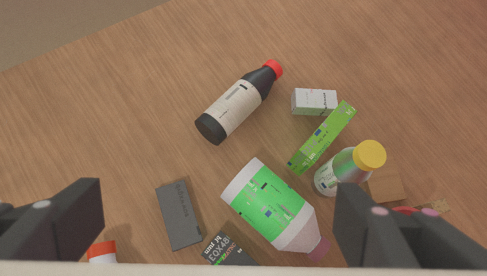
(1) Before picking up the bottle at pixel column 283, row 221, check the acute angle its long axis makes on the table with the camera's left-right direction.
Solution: about 41°
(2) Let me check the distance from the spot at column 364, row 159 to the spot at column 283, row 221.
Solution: about 0.110 meters
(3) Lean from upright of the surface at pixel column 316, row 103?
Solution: about 90°
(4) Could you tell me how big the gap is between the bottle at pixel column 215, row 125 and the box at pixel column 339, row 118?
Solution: about 0.083 meters
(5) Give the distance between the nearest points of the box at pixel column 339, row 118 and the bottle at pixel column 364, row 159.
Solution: about 0.012 meters
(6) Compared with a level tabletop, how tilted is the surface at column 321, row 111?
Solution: about 90°
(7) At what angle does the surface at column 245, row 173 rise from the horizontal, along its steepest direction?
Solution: about 0°
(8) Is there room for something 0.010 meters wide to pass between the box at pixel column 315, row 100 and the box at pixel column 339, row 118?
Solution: nope
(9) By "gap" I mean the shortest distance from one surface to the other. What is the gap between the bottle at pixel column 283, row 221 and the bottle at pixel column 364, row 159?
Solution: about 0.031 meters
